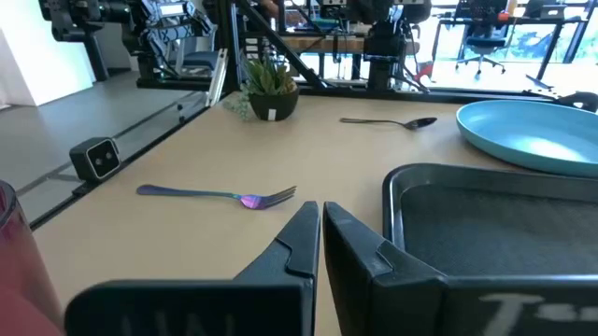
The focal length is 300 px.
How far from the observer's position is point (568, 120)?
1.820 ft

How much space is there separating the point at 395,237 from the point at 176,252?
0.716 ft

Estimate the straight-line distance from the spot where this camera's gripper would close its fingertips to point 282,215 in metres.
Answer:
0.244

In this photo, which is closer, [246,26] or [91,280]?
[91,280]

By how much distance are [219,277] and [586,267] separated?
1.098 ft

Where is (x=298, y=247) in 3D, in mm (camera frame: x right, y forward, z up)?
(0, 70, -19)

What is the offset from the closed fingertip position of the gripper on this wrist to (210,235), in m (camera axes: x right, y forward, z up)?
(-0.102, 0.212, -0.055)

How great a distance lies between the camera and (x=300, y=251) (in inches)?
2.67

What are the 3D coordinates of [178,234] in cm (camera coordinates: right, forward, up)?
(-12.8, 32.5, -7.4)

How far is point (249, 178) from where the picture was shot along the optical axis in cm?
42.2

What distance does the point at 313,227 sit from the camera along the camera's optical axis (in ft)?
0.268

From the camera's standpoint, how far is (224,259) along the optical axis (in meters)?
0.294

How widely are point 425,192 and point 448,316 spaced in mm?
364

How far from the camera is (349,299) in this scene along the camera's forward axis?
7.1 cm

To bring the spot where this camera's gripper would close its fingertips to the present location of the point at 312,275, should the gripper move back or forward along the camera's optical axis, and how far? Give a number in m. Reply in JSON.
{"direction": "back", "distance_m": 0.050}

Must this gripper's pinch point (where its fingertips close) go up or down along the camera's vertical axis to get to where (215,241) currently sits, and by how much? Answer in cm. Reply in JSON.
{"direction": "down", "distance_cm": 5.9}

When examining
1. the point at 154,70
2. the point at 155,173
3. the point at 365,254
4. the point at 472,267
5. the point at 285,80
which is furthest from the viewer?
the point at 154,70

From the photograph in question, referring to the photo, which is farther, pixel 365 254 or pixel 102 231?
pixel 102 231

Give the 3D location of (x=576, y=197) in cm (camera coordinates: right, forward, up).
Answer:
(33.4, 35.3, -3.6)

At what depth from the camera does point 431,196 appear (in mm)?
364

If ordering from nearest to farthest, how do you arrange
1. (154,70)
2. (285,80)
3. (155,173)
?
(155,173)
(285,80)
(154,70)

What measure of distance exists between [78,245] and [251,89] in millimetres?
408

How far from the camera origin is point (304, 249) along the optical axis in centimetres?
6.9

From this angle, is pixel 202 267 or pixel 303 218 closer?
pixel 303 218

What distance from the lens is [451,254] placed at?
28.7cm

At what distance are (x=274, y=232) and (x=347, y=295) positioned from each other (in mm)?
259
